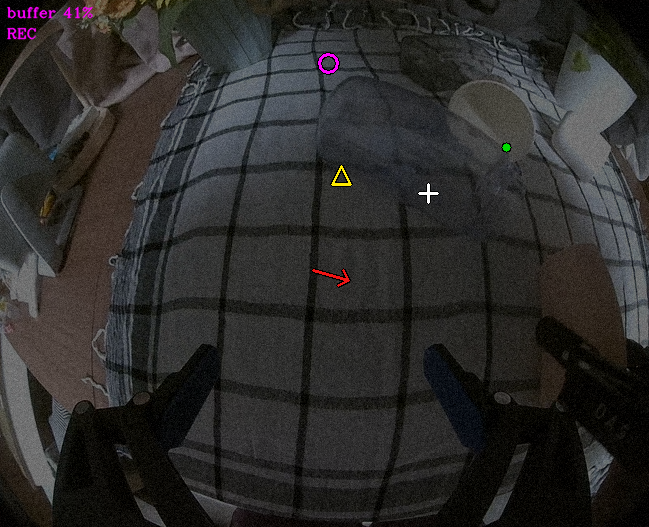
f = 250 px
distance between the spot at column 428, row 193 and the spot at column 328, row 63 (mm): 235
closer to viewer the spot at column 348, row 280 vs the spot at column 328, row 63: spot at column 348, row 280
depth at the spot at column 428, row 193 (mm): 118
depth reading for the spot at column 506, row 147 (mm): 138
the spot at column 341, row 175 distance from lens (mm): 173
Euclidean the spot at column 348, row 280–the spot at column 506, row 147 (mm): 168
